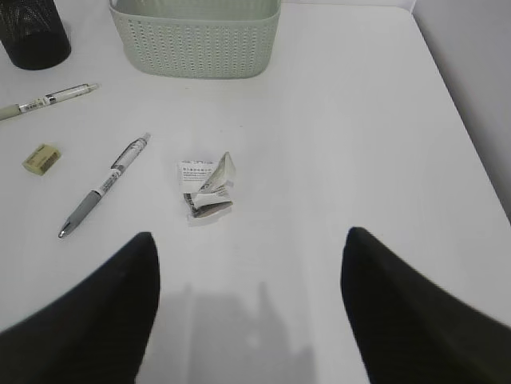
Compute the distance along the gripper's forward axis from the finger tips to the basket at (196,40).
398 millimetres.
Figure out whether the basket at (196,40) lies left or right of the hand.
Should be left.
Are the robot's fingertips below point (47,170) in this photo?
Yes.
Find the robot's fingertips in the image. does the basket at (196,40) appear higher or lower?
In the image, the basket at (196,40) appears higher than the robot's fingertips.
